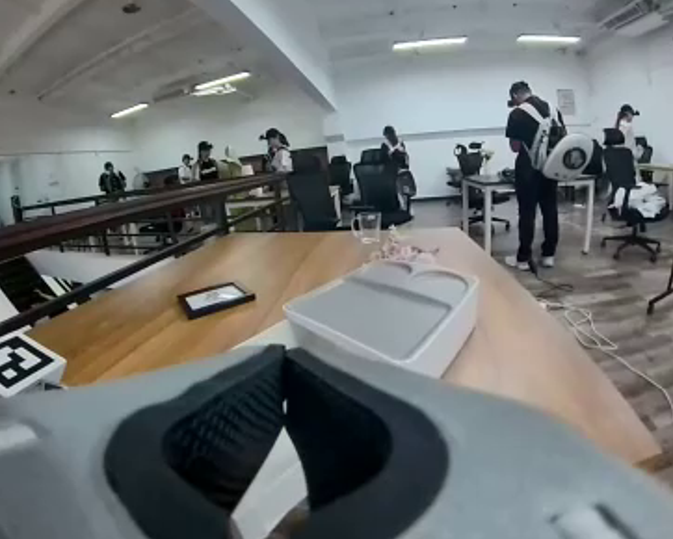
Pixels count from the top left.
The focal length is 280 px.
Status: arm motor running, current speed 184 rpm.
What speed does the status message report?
184 rpm
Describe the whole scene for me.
A wooden table stands in a large white-walled room, with a lidded container, a small black frame, a clear glass mug and some pink flowers on it. Behind it are office chairs, desks and several people in dark or light clothes, one of them wearing a white backpack. A dark railing runs along the left side, and strip lights hang from the ceiling.
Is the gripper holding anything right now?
No object can be seen held in the gripper.
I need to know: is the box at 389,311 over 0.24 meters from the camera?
Yep
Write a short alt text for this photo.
View over a gripper toward a wooden table in a busy, white-walled workspace.
